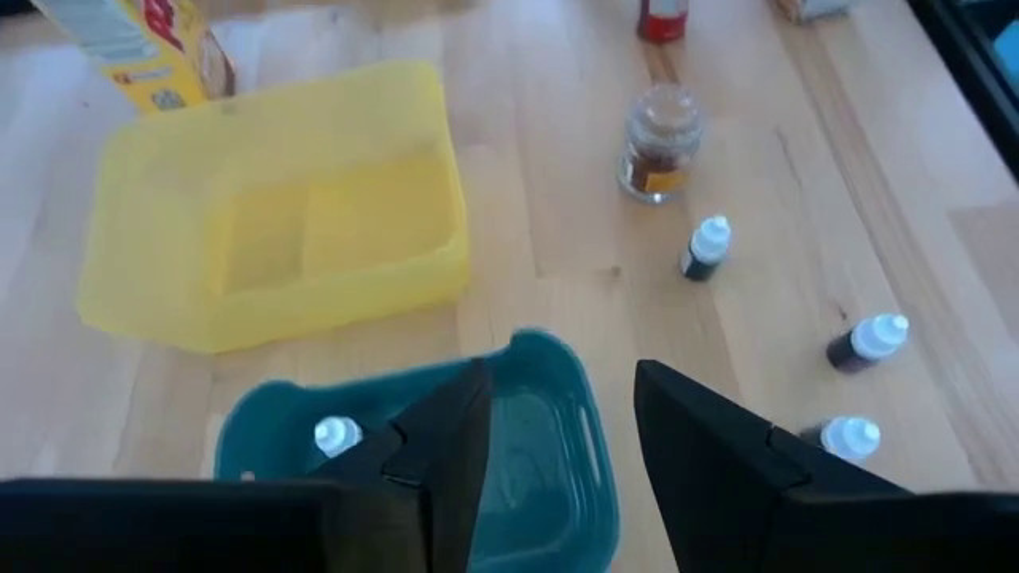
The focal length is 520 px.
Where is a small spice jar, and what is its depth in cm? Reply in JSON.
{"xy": [663, 124], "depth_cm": 26.3}
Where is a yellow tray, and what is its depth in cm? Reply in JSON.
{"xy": [281, 220], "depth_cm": 32.7}
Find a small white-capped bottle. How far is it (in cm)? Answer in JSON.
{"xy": [706, 253], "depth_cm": 26.1}
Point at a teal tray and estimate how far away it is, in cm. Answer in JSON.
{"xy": [546, 530], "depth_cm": 24.0}
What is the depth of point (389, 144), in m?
0.332
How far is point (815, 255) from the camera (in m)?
0.287
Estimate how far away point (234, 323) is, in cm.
26.0
